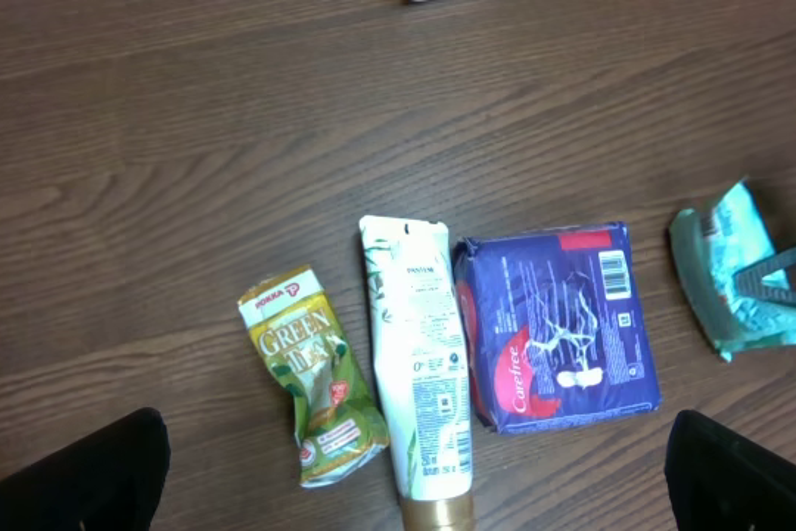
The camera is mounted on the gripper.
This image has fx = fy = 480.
To bring the purple pack to the teal packet at (721, 242), is the motion to the right or to the left in the image?
=> right
Does the purple pack have a width smaller than 6 cm?
=> No
With the green packet at (341, 432) as reference, answer right or left: where is the purple pack in the image?
=> right
If the barcode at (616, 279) is your reference, is the green packet at (341, 432) up or down in this image?
=> down
Left or right: which way does the green packet at (341, 432) travel to reach the barcode in this shot?
=> right
In the image, is the barcode up or down from the purple pack?
=> up
Considering only the image's vertical axis, to reach the purple pack, which way does the teal packet at (721, 242) need to move?
=> down
